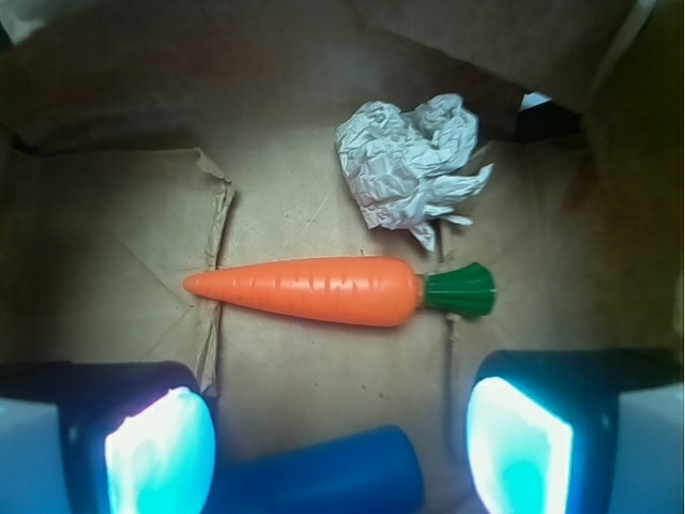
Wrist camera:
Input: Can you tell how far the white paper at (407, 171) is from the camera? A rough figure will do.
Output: ~12 cm
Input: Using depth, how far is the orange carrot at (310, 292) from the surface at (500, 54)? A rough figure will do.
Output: ~11 cm
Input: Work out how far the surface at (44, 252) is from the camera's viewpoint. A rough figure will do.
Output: ~15 cm
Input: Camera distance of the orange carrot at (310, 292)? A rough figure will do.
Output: ~14 cm
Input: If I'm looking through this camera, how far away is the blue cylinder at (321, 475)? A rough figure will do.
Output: ~13 cm
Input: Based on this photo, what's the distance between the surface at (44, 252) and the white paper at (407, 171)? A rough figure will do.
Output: ~16 cm
